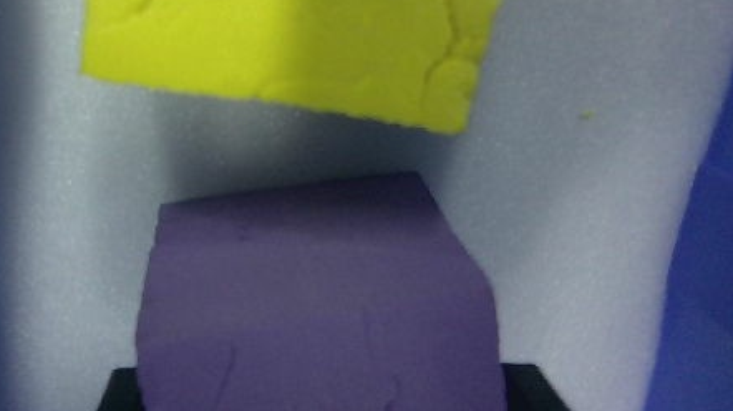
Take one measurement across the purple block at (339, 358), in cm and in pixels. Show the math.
Real size ≈ 5.6 cm
Edges: (139, 378), (496, 343)
Apparent size = √((496 − 139)² + (378 − 343)²) = 359 px
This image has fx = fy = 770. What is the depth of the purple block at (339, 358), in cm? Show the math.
Depth = focal length × real size / apparent size = 770 × 5.6 / 359 = 12.0 cm
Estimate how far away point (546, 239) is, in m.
0.182
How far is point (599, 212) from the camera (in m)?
0.181
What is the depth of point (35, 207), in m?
0.176
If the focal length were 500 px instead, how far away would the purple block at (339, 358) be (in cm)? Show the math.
Depth = focal length × real size / apparent size = 500 × 5.6 / 359 = 7.8 cm
